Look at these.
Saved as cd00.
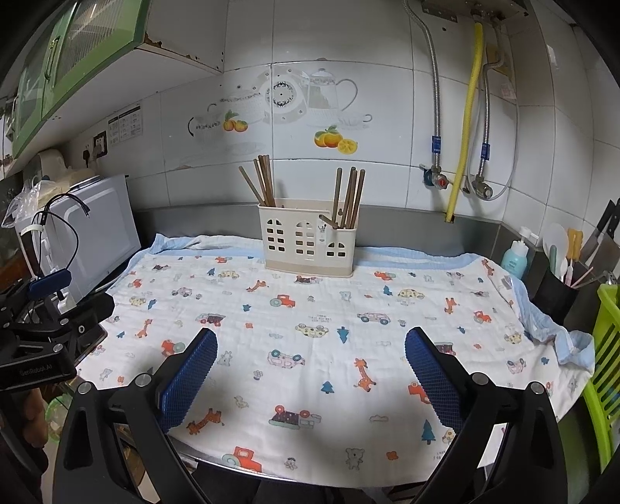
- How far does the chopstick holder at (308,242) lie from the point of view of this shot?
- Approximately 46.5 centimetres.
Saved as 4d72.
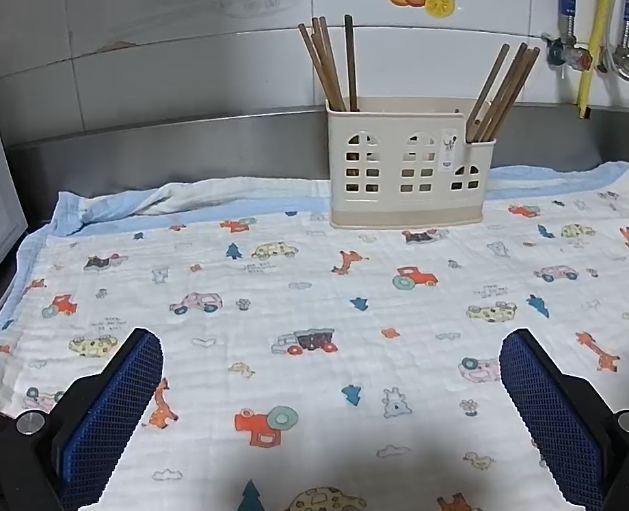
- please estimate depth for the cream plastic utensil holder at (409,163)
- Approximately 44.6 centimetres.
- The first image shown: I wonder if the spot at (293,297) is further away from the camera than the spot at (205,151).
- No.
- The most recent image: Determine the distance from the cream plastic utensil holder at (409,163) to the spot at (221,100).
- Approximately 26.3 centimetres.
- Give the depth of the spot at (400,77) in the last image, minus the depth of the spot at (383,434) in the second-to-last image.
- 32.6 centimetres.
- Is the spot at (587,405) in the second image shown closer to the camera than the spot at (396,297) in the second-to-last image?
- Yes.
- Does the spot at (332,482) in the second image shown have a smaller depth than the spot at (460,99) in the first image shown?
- Yes.
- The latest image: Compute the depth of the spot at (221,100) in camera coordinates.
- Approximately 52.5 centimetres.
